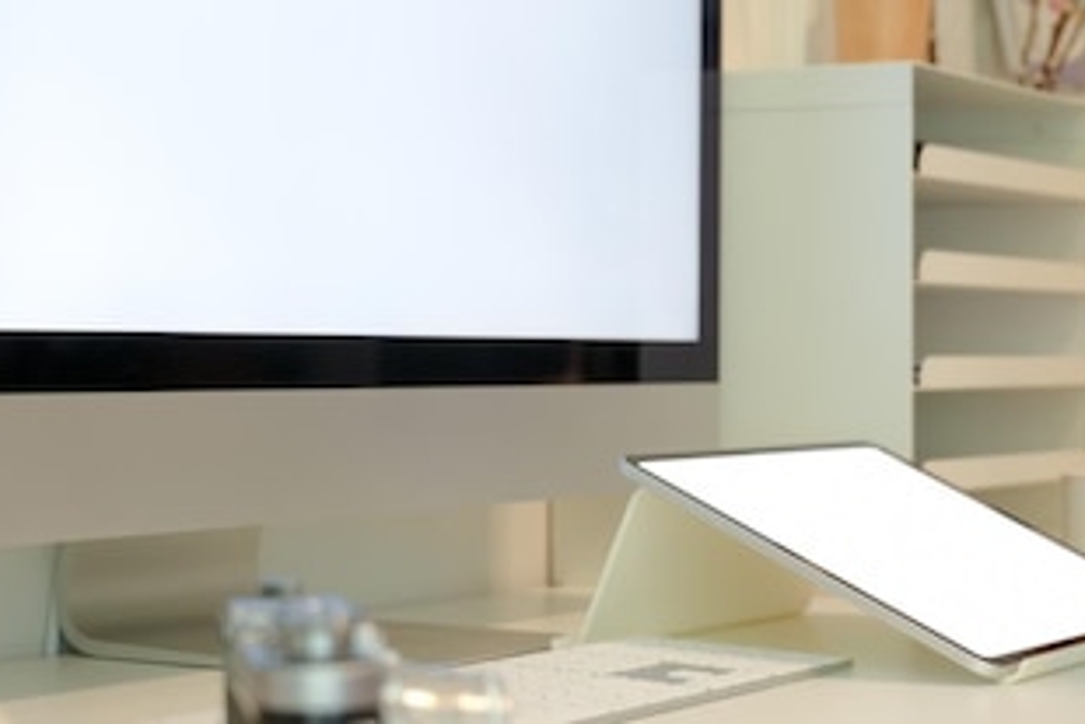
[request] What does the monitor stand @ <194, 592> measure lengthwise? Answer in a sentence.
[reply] It's about 0.24 m long.
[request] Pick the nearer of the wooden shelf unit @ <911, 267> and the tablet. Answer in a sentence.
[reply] The closer one is the tablet.
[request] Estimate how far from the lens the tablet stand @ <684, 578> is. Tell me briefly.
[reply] Depth: 1.74 m.
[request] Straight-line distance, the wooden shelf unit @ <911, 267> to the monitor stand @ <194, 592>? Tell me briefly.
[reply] Approximately 0.48 m.
